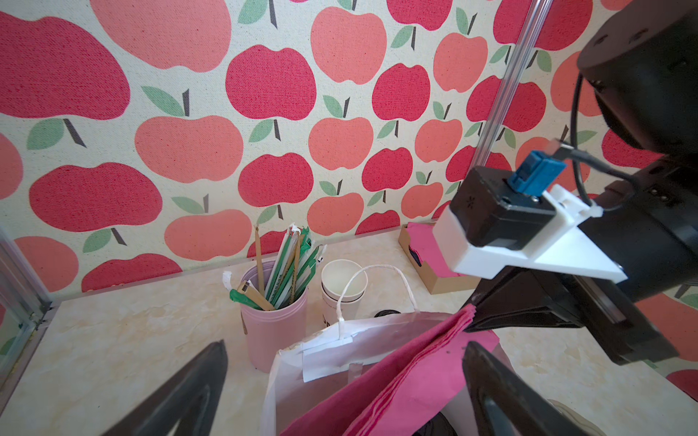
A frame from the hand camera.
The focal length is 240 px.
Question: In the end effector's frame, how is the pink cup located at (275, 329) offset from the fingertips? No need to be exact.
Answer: Left: 0.10 m, down: 0.23 m, forward: 0.20 m.

